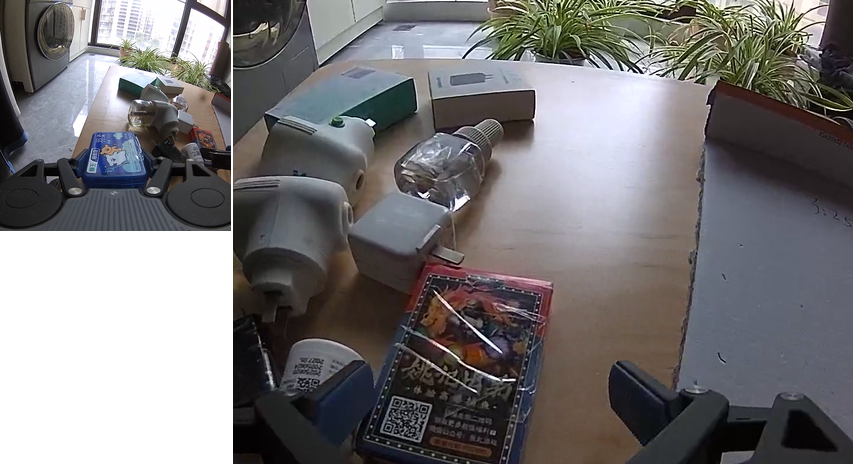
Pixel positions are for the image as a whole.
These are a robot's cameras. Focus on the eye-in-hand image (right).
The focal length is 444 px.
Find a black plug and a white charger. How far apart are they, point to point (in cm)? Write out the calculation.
Black plug: at (236, 366), depth ~ 15.7 cm
White charger: at (398, 244), depth ~ 19.3 cm
Gap in the image plane ~ 8.2 cm
Depth gap = 19.3 - 15.7 = 3.6 cm
Total distance = sqrt(gap in the image plane**2 + depth gap**2) = sqrt(8.2**2 + 3.6**2) = 9.0 cm
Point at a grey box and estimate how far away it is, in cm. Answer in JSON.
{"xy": [482, 92], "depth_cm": 29.8}
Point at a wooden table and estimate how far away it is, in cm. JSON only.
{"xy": [606, 181], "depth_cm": 26.5}
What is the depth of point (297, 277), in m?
0.178
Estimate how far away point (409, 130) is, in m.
0.315
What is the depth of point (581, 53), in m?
0.958
